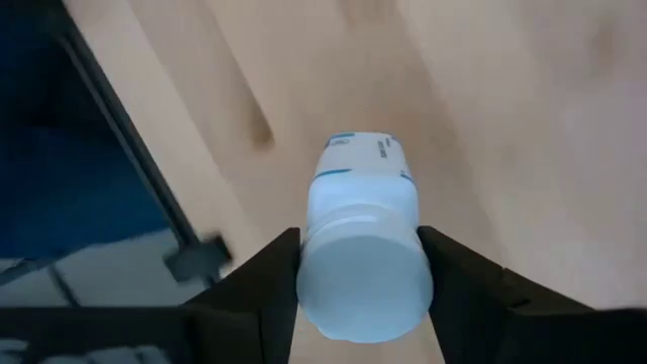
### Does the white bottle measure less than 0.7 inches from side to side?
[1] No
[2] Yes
[1] No

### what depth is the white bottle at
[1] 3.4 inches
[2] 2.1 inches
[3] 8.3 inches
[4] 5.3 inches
[1] 3.4 inches

